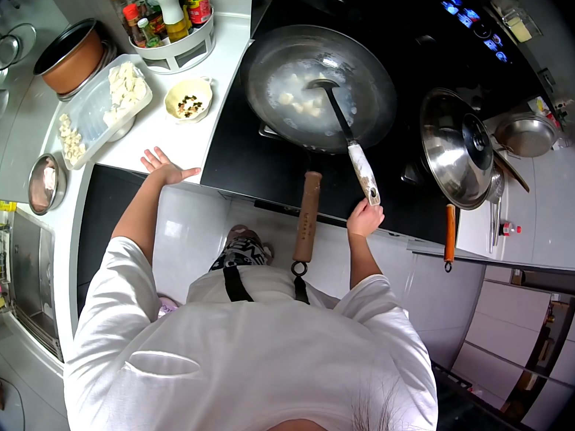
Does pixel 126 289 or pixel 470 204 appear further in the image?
pixel 470 204

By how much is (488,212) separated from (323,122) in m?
0.889

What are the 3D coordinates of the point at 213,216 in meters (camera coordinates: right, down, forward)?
(-0.431, 0.004, 1.276)

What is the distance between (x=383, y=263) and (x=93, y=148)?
1681 mm

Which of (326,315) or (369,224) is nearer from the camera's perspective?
(326,315)

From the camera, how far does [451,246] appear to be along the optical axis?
459mm

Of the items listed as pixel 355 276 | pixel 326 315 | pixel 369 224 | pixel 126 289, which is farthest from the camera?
pixel 369 224

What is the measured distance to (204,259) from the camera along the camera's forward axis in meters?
1.261

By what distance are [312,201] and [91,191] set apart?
2.358ft

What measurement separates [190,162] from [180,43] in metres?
0.351

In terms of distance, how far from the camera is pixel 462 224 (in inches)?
27.31

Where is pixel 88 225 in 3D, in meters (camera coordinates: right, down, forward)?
(-0.678, 0.037, 0.554)

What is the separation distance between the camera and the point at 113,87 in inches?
15.14

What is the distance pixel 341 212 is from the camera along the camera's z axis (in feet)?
1.996

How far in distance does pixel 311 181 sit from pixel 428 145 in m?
0.354

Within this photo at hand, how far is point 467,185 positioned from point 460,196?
4.2 cm

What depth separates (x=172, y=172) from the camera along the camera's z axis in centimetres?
47.9

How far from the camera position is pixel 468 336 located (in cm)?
148.7

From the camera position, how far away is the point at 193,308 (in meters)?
0.249

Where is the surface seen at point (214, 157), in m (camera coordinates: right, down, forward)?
(-0.186, -0.148, 0.548)

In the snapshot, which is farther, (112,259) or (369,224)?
(369,224)

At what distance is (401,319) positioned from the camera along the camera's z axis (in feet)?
0.958

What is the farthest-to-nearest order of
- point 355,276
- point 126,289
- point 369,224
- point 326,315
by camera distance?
1. point 369,224
2. point 355,276
3. point 326,315
4. point 126,289
